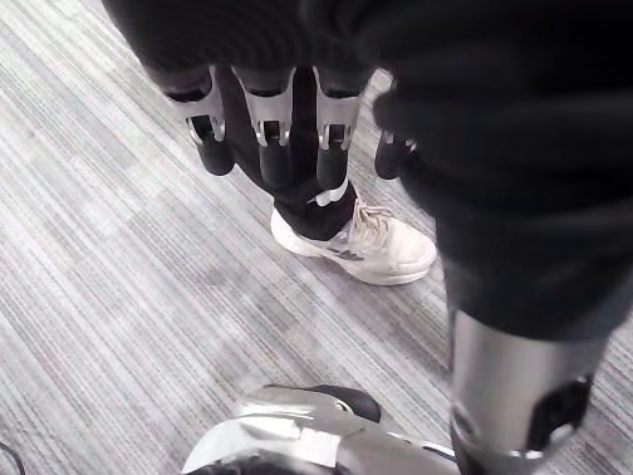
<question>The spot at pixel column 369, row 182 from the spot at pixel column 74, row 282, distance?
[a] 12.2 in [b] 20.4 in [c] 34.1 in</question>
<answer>b</answer>
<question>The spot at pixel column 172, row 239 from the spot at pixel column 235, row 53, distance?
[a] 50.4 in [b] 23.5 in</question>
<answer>b</answer>
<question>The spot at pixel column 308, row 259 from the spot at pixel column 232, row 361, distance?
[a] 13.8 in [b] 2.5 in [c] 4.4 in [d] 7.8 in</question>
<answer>d</answer>
